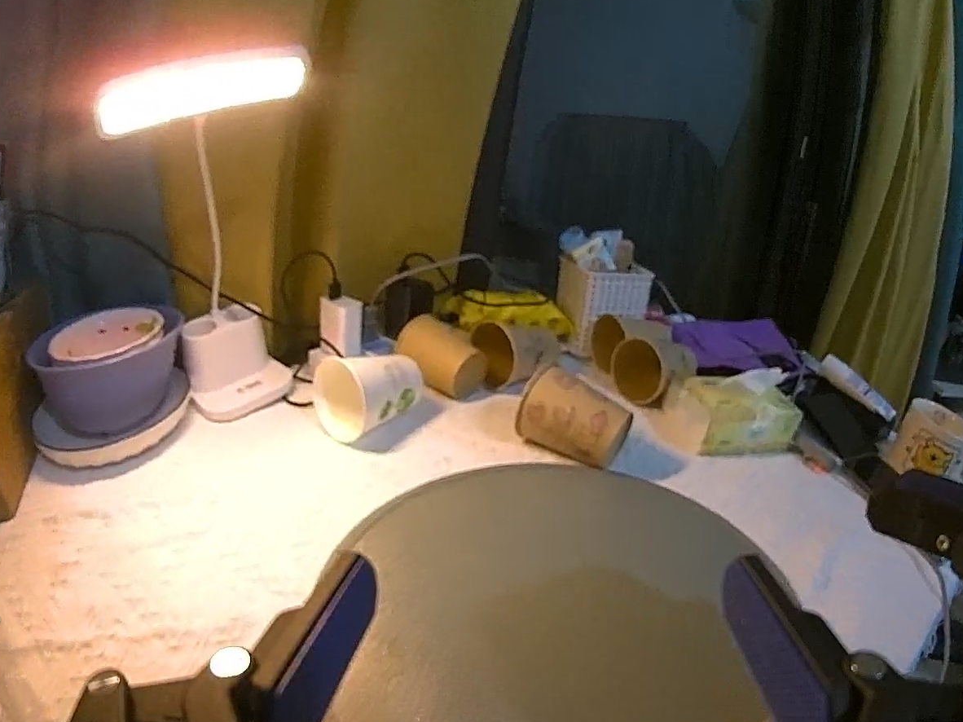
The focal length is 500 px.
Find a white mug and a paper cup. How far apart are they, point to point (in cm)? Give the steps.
White mug: at (935, 442), depth ≈ 42.4 cm
Paper cup: at (564, 416), depth ≈ 40.9 cm
Gap across the image ≈ 41.8 cm
Depth gap = 42.4 − 40.9 = 1.5 cm
Straight-line distance = √(gap across the image² + depth gap²) = √(41.8² + 1.5²) = 41.8 cm
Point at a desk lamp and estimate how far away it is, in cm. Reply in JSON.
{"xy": [233, 376], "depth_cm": 42.6}
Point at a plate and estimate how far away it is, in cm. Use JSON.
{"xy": [120, 323], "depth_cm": 35.1}
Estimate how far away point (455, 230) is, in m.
0.554
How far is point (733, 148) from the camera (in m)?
1.009
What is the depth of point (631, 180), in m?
0.845
